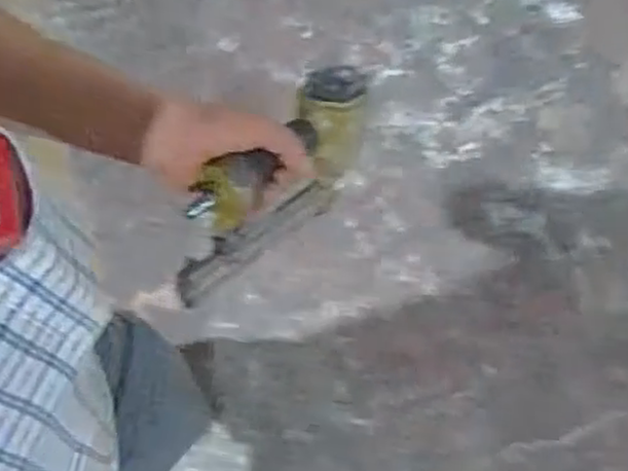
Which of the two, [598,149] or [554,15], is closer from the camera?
[598,149]

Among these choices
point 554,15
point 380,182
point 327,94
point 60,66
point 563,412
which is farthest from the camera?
point 554,15

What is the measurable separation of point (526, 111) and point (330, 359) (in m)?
0.799

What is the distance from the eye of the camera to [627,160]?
178.4cm

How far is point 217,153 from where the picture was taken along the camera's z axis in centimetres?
63.5

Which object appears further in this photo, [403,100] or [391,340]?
[403,100]

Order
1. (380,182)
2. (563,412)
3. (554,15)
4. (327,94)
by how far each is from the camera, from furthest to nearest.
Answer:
(554,15) → (380,182) → (563,412) → (327,94)

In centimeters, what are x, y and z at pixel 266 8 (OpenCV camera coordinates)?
(-11.8, -56.8, 188.9)

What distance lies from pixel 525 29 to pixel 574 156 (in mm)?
385

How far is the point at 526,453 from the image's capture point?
1.472 meters

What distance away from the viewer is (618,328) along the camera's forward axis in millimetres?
1613

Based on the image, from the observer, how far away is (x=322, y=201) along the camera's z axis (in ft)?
5.499

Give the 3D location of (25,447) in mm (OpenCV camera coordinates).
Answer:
(-135, 99, 354)

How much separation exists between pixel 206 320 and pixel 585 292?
2.721 ft

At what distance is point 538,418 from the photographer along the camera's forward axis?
4.921 feet

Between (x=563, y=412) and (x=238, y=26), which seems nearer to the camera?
(x=563, y=412)

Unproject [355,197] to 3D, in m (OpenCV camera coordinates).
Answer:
(0.094, -0.085, 1.712)

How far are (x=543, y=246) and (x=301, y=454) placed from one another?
28.15 inches

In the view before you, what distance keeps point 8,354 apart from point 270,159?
1.214 feet

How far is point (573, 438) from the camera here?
148.6cm

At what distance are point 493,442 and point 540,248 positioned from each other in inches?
18.45

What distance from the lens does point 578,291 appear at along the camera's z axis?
1.657m

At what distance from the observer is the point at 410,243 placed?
5.552ft
